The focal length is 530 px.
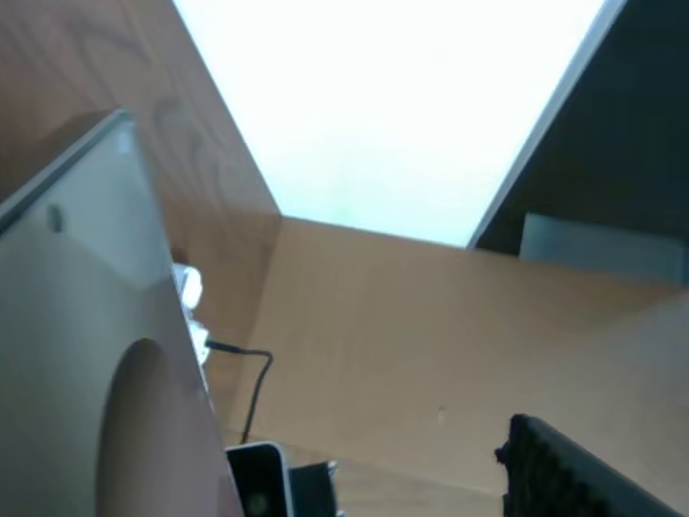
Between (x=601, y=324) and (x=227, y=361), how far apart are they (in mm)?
646

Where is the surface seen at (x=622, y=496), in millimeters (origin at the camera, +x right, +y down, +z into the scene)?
(34, 29, 66)

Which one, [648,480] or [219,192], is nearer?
[219,192]

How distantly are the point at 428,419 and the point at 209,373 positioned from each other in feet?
1.269

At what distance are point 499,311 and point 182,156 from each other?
2.082ft

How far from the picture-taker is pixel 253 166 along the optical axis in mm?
827

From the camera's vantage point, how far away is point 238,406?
0.937m

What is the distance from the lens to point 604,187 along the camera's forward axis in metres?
1.513

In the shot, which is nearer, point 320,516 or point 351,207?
point 320,516

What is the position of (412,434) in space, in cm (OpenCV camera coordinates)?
(11.6, 30.2, 92.2)

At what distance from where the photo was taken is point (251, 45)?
1.753 feet

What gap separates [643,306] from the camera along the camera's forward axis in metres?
0.939

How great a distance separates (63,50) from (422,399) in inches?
30.40

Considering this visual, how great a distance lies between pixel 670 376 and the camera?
0.898 metres

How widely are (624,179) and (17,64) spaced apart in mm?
1560

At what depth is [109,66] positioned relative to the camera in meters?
0.407

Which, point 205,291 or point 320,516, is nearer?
point 320,516

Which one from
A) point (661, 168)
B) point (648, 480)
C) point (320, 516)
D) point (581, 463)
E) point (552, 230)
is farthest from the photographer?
point (661, 168)

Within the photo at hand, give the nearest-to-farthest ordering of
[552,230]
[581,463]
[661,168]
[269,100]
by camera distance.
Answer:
[581,463], [269,100], [552,230], [661,168]

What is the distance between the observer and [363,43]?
0.498 metres

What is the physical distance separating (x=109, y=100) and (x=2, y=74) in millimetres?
113

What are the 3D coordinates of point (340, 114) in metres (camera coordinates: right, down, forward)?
(-0.006, -0.172, 0.635)

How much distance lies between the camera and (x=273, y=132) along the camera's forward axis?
0.718 m
